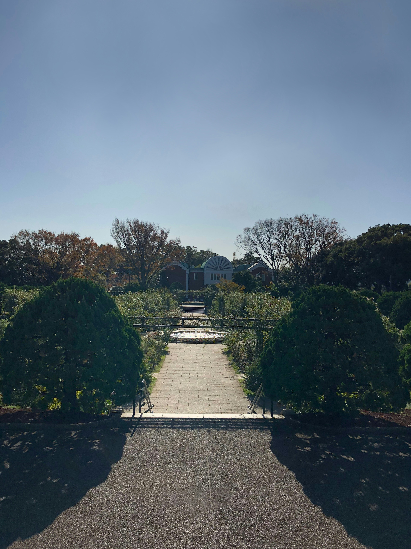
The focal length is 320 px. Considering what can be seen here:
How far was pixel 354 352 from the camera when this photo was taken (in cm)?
536

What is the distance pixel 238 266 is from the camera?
162 feet

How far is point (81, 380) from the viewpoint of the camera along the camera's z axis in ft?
17.6

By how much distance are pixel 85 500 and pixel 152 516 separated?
851 millimetres

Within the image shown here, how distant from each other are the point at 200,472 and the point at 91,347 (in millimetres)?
2571

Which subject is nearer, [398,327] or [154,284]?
[398,327]

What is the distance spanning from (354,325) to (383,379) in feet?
3.04

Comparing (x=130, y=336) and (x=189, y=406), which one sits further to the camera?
(x=189, y=406)

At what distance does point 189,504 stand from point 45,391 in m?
3.52

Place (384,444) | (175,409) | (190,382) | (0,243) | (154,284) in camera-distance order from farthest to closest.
(154,284) → (0,243) → (190,382) → (175,409) → (384,444)

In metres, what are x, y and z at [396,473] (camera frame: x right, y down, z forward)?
(2.57, 2.67, 4.34)

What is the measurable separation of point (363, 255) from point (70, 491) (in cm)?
2544

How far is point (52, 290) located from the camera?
5.88 meters

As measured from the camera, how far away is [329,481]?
13.6 ft

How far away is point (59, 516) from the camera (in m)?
3.42

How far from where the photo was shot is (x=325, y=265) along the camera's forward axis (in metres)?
28.0

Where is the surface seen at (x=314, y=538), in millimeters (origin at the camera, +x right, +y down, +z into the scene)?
(1076, 2592, 3178)

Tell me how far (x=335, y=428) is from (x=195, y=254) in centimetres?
6635

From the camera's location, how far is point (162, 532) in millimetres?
3186

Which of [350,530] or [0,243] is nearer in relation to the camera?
[350,530]

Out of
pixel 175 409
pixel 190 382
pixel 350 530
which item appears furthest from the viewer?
pixel 190 382

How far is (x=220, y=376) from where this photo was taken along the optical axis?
9.79 meters

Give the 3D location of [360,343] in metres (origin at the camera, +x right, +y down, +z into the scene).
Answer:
(2.55, 1.12, 5.29)
